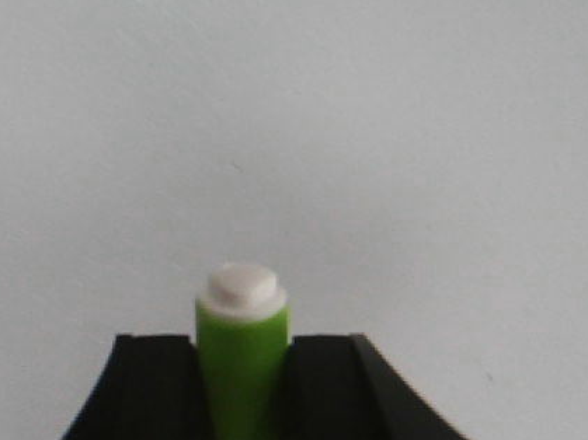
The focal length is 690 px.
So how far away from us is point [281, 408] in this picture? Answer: ~113 mm
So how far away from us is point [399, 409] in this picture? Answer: ~92 mm
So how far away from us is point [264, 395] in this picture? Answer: ~111 mm
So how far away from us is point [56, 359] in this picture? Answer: ~237 mm
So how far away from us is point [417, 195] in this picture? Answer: ~252 mm
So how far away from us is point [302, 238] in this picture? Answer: ~248 mm
